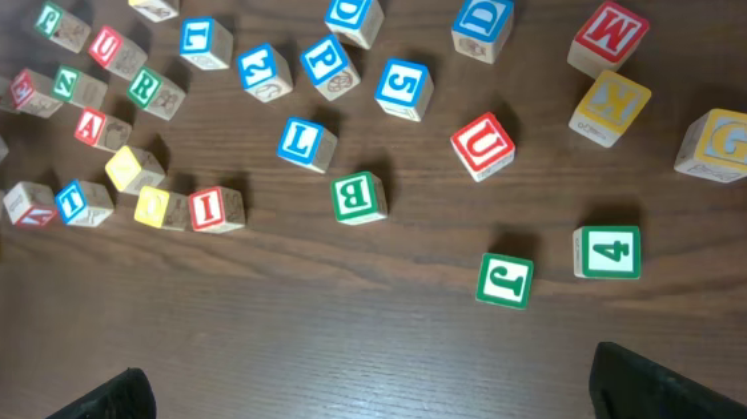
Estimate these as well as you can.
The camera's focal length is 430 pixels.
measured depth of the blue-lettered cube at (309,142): 312mm.
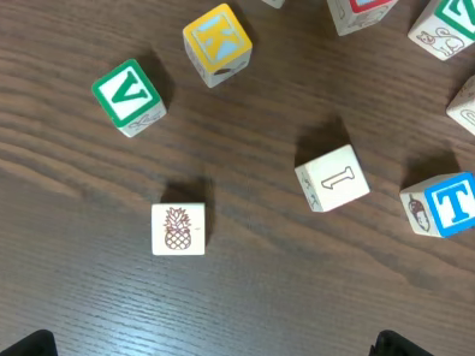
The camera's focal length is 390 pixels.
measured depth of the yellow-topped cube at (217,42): 220mm.
